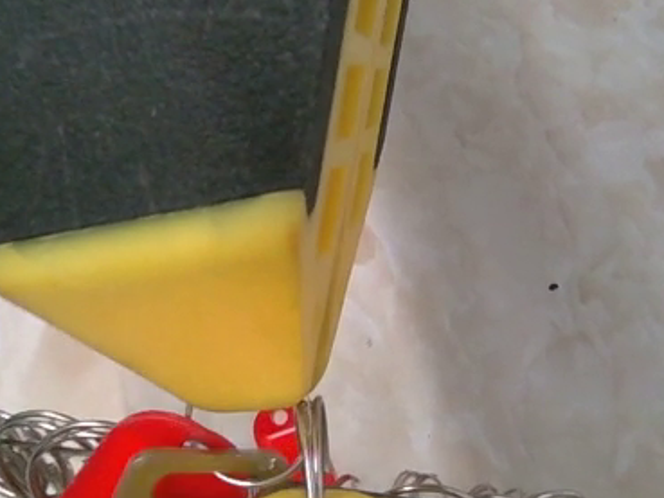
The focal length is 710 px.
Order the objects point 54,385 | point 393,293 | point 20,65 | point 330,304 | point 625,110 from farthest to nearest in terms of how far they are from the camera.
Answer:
point 625,110 → point 393,293 → point 54,385 → point 330,304 → point 20,65

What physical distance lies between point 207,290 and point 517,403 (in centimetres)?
23.3

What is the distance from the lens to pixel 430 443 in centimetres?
26.3

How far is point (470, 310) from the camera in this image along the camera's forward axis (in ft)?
0.95

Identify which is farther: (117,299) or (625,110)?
(625,110)

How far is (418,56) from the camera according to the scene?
34.1 centimetres

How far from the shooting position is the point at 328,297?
0.08 meters

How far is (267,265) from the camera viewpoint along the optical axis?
0.208 feet

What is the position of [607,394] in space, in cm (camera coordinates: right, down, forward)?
(11.1, 5.9, 28.5)

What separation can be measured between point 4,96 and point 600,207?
302 millimetres

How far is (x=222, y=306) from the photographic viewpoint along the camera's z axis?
0.07m

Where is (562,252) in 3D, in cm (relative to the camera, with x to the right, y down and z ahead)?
(10.0, 0.2, 30.9)

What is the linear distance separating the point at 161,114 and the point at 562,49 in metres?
0.34

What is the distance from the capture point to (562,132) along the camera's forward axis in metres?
0.34

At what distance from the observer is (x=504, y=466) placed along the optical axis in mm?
265

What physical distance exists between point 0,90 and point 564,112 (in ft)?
1.05

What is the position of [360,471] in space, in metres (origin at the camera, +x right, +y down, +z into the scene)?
(0.010, 0.080, 0.254)

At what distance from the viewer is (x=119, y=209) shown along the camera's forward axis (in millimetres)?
63

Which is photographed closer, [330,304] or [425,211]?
[330,304]

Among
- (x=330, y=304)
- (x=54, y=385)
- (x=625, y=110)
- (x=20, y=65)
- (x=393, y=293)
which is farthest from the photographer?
(x=625, y=110)

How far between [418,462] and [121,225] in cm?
21.7

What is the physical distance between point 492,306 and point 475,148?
77 mm

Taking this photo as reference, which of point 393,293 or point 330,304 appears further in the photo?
point 393,293
